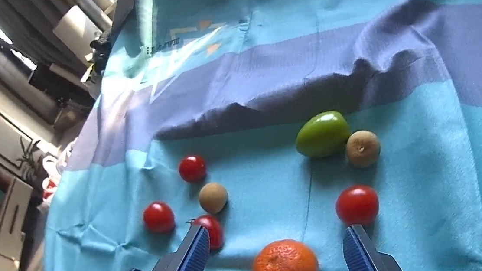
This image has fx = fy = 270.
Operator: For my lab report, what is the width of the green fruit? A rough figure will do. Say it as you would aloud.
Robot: Forty-four millimetres.
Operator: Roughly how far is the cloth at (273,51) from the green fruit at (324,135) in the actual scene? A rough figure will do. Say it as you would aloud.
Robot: One hundred seventy-six millimetres.
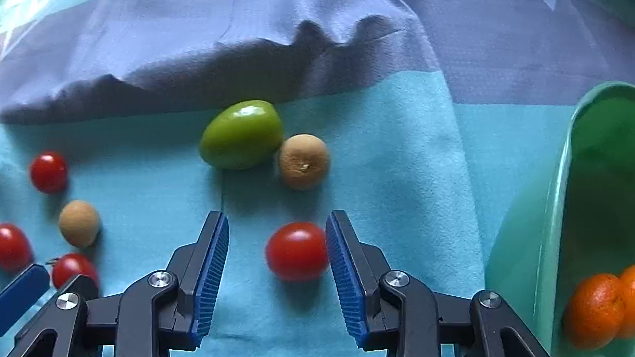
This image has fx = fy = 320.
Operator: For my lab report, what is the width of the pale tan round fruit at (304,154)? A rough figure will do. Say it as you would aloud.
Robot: Twenty-four millimetres.
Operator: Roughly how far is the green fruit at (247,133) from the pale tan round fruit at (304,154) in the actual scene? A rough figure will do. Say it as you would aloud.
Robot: Twenty-nine millimetres.
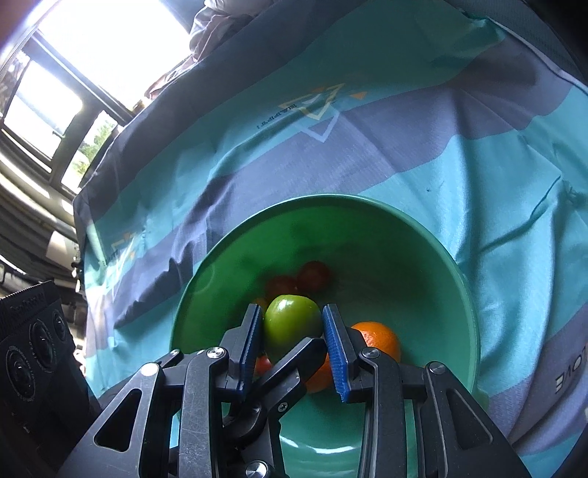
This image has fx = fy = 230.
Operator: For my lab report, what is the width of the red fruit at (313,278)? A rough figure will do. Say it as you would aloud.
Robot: Thirty millimetres.
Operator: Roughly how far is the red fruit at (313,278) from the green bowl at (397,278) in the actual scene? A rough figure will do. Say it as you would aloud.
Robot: Sixty-nine millimetres.
